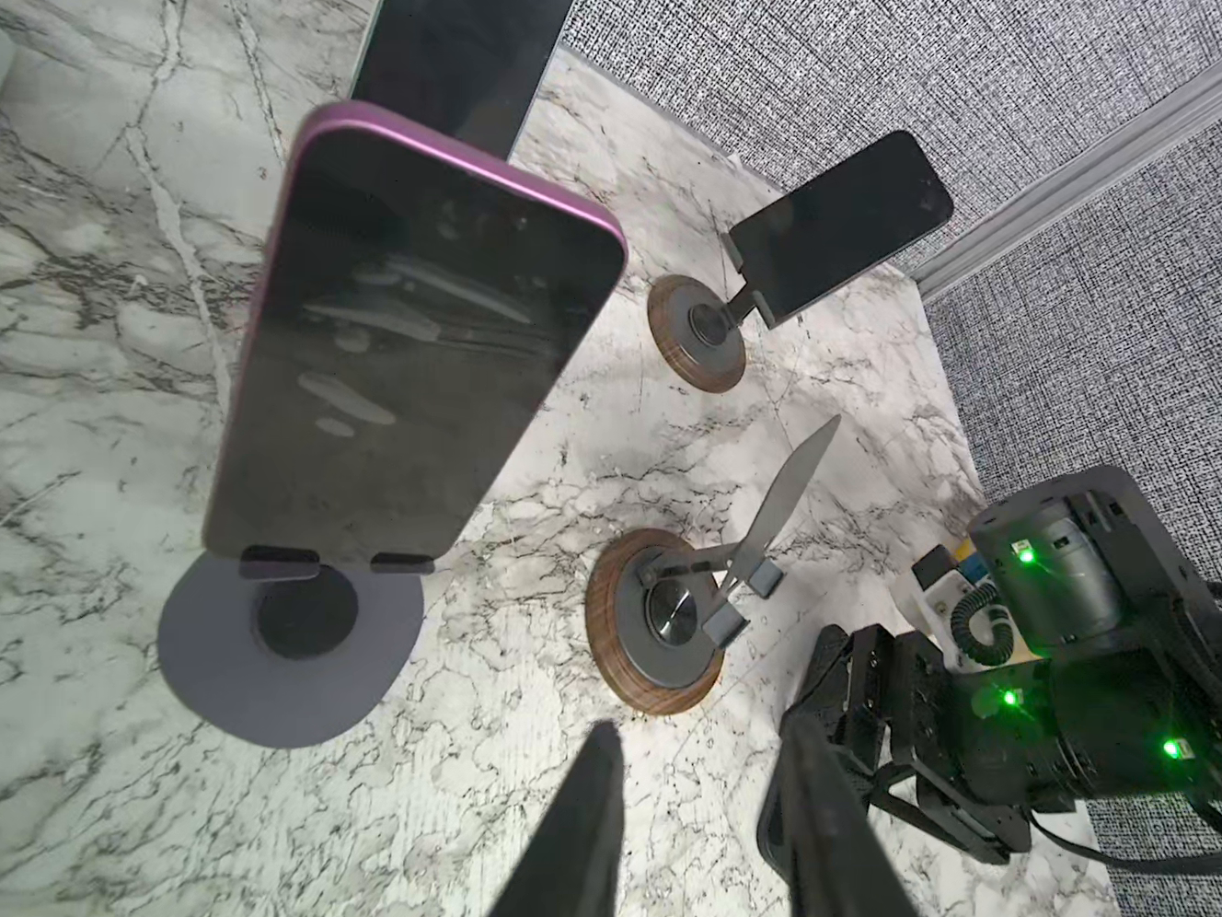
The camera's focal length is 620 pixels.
left or right: which way does the purple phone at (444, 268) go to reach the dark phone at (873, 203)?
right
Toward the dark phone at (873, 203): does the purple phone at (444, 268) go closer to the camera or farther from the camera?
farther
Is a gripper opening of 10 cm too small to fit around the dark phone at (873, 203)?
nope
